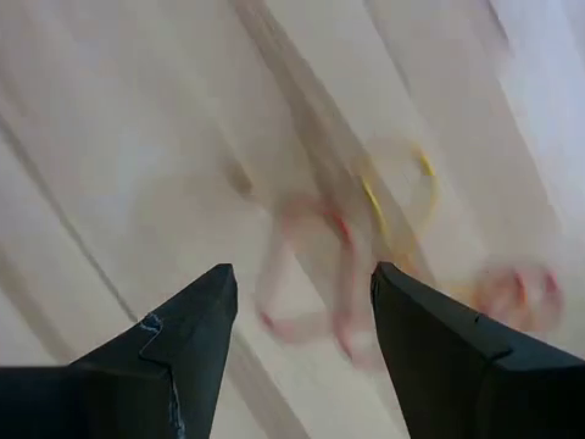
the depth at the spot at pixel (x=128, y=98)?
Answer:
179 mm.
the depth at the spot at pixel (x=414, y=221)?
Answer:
208 mm.
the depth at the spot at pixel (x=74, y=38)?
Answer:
172 mm.
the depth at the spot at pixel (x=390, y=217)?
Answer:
206 mm.
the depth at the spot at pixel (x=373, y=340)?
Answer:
215 mm.
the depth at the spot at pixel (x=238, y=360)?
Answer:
206 mm.
